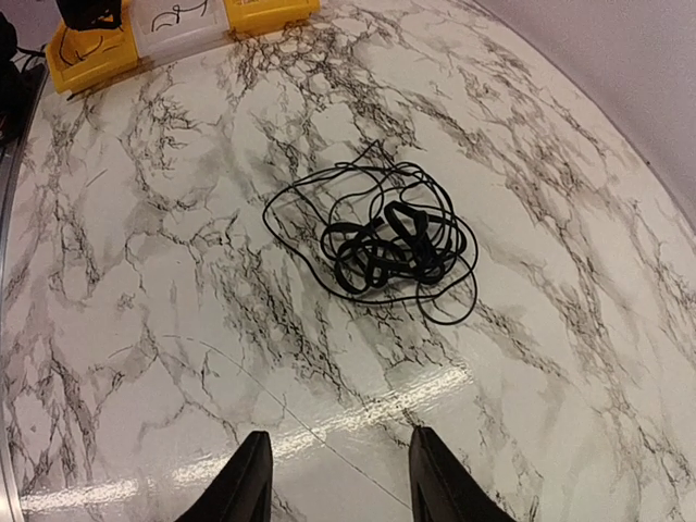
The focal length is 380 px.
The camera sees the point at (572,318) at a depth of 25.1 centimetres.
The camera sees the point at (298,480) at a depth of 20.3 centimetres.
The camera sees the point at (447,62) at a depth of 39.8 centimetres.
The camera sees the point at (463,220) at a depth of 29.0 centimetres.
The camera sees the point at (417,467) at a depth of 8.7 centimetres.
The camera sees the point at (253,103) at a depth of 35.7 centimetres.
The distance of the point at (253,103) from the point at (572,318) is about 35.4 centimetres.
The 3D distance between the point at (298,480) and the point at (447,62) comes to 44.9 centimetres.
